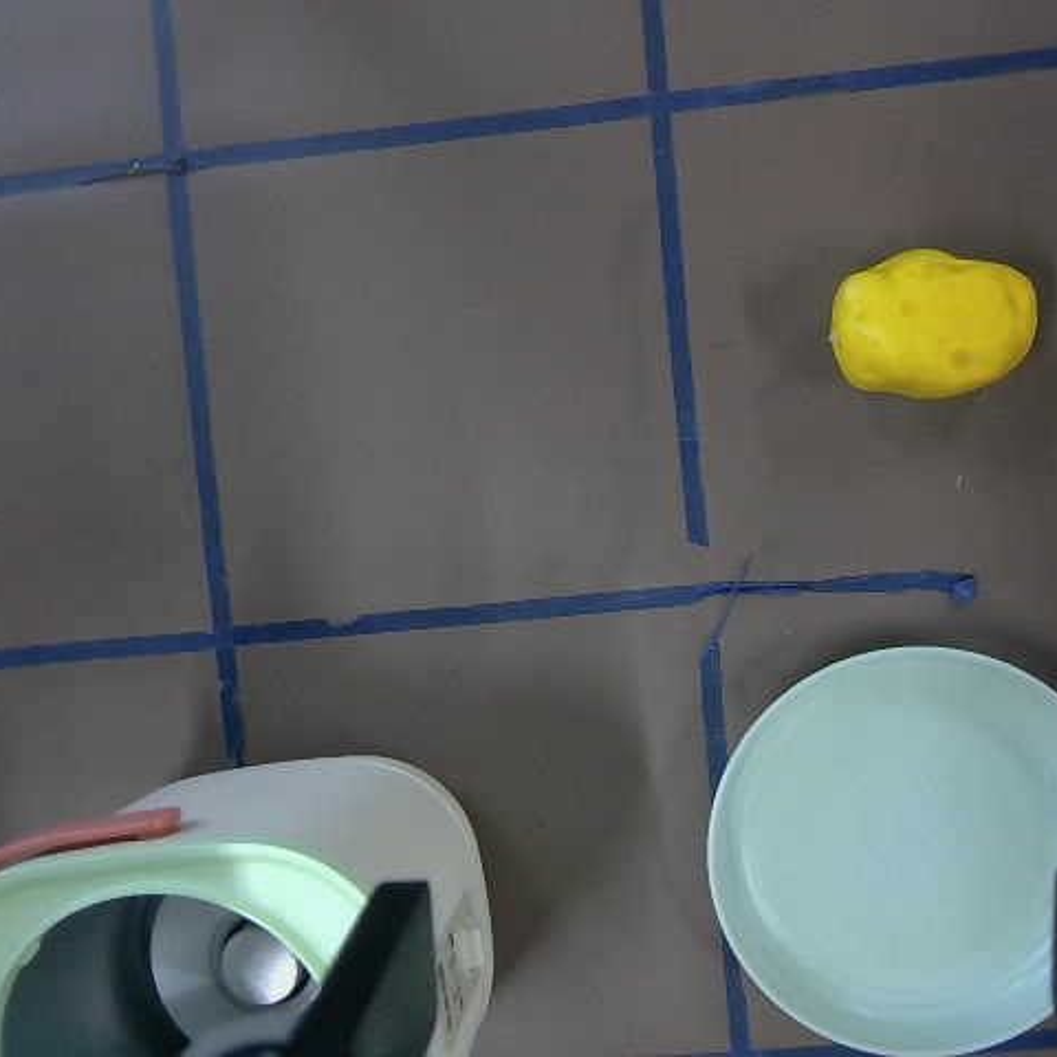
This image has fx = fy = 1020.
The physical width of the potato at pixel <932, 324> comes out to 0.090 metres.
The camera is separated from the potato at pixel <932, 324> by 0.433 metres.
